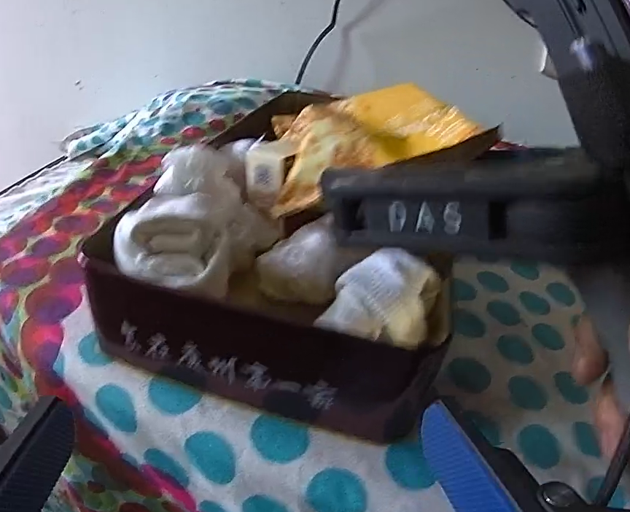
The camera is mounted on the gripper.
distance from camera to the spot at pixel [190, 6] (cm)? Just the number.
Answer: 57
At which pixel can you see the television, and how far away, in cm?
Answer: can't see any television
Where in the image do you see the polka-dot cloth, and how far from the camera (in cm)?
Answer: [327, 494], 16 cm
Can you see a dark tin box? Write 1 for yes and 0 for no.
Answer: 1
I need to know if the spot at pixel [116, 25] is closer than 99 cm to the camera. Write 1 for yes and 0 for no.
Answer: 1
